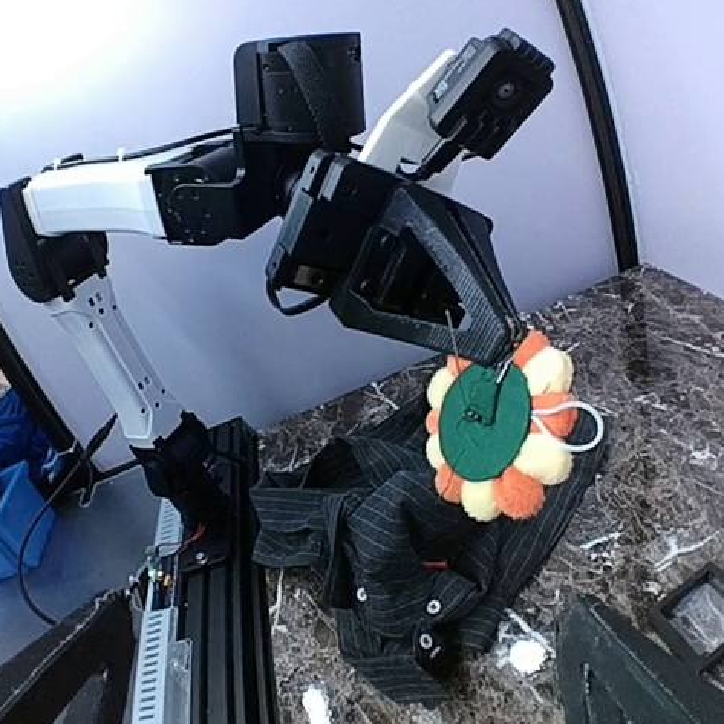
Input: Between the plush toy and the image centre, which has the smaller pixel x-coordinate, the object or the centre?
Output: the centre
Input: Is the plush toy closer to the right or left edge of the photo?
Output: right
